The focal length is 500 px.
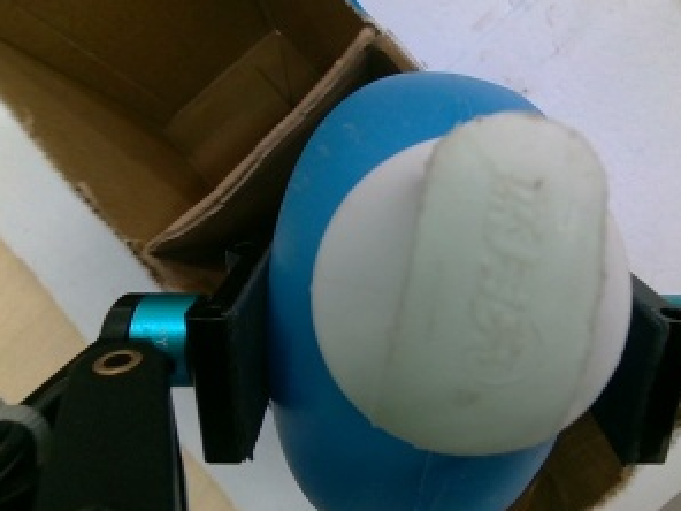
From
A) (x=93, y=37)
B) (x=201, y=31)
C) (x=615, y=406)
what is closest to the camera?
(x=615, y=406)

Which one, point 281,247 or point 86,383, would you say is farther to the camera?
point 281,247

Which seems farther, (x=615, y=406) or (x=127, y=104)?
(x=127, y=104)

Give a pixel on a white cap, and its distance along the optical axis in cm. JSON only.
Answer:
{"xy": [475, 286], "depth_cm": 5.9}

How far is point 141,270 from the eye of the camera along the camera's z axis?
319 millimetres

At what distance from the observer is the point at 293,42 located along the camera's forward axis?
0.31 meters

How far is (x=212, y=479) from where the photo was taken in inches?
12.68

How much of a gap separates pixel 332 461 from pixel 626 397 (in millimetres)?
52

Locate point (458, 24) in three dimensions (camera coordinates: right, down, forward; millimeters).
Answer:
(73, -142, 303)

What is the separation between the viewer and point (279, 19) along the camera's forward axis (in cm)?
29.5

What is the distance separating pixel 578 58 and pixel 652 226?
11.3cm

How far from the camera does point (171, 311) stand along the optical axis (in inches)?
3.39

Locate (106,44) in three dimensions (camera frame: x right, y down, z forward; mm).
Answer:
(-102, -93, 227)

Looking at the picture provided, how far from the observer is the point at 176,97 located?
0.30 m

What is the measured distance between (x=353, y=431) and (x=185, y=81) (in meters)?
0.27

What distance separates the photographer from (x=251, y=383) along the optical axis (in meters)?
0.09

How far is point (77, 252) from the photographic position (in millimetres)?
323

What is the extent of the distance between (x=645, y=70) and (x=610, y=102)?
0.03 meters
